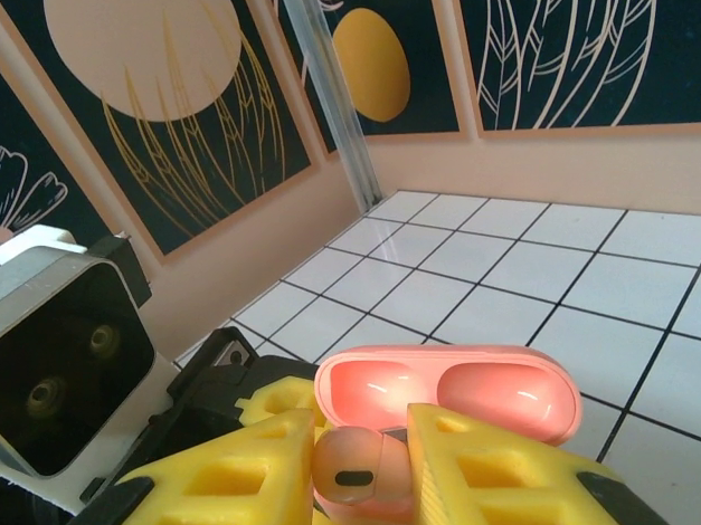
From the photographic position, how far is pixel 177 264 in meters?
0.68

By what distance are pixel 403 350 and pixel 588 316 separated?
409mm

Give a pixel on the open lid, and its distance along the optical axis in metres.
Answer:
(452, 390), 0.099 metres

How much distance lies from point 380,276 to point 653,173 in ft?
1.17

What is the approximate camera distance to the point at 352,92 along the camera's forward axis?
0.79 m

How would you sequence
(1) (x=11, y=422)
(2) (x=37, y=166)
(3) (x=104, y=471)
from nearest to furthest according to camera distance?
(1) (x=11, y=422)
(3) (x=104, y=471)
(2) (x=37, y=166)

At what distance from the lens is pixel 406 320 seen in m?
0.53

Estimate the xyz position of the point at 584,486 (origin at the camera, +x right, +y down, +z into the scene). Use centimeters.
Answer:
(3.1, 3.0, 5.8)

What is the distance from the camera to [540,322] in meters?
0.46

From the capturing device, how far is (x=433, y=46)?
0.63 m

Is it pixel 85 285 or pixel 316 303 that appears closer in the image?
pixel 85 285

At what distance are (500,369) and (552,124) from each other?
1.863 ft

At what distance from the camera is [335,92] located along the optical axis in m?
0.79

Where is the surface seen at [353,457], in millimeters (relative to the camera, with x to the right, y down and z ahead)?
(1, 38, 84)

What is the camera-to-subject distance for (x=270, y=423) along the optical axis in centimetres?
8.1

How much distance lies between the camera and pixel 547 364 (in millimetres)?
87

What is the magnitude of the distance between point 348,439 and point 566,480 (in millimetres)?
40

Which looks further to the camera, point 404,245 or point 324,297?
point 404,245
